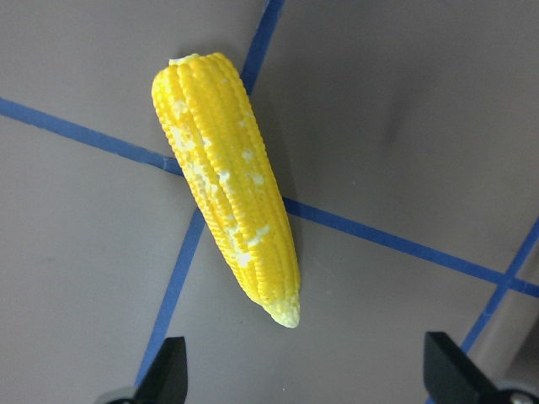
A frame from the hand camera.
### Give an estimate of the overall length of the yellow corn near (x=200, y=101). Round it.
Estimated 18cm.

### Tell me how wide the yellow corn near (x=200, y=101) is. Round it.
I'd estimate 5cm.

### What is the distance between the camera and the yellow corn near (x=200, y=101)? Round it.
The camera is 20cm from the yellow corn near (x=200, y=101).

